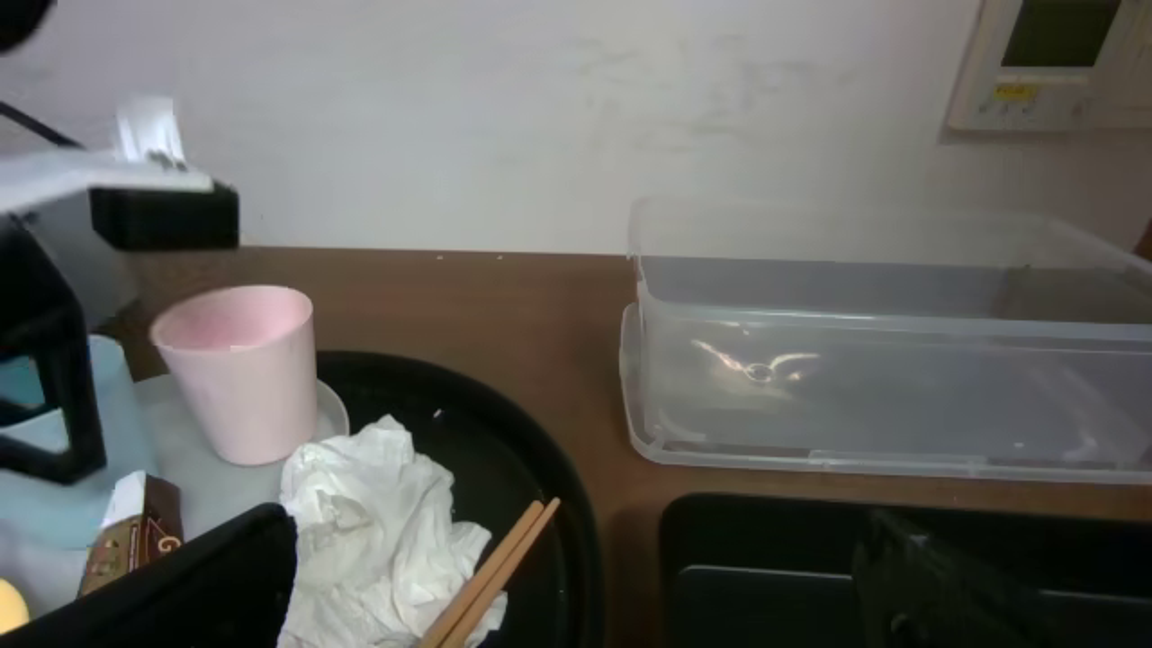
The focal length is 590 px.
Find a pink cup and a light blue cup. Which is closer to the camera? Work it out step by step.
Pink cup: at (265, 375), depth ~ 29.8 cm
Light blue cup: at (54, 512), depth ~ 26.8 cm
Depths: 26.8 < 29.8
Answer: light blue cup
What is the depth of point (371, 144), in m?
0.58
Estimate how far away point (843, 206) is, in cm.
59.5
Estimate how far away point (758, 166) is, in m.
0.58
